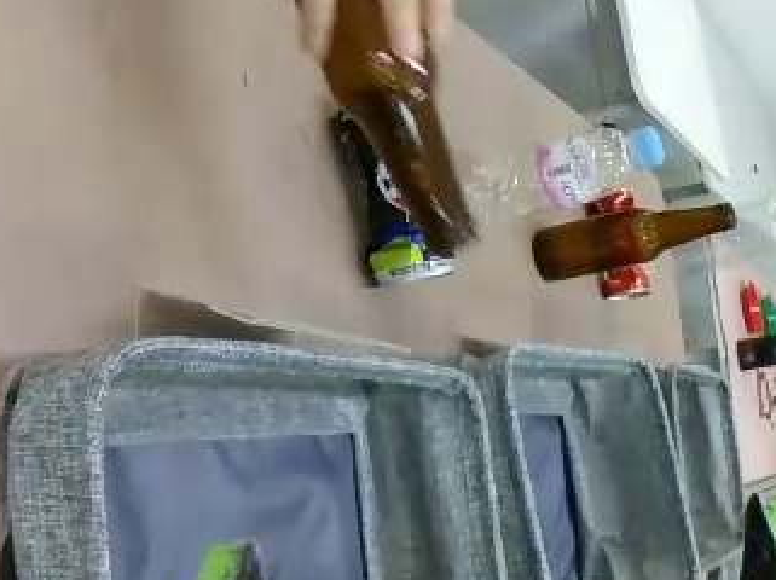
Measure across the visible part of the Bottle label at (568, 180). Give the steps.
Actual size ≈ 5.5 cm
Opposite edges: (564, 140), (572, 207)
Size in pixels = sqrt((572 - 564)^2 + (207 - 140)^2) = 67 px
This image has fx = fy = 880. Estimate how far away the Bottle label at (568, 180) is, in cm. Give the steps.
Distance = focal length * actual size / size in pixels = 880 * 5.5 / 67 = 72.2 cm
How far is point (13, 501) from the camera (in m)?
0.30
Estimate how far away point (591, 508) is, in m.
0.80
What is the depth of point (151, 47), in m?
0.44
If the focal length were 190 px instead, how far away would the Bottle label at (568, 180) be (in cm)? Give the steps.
Distance = focal length * actual size / size in pixels = 190 * 5.5 / 67 = 15.6 cm
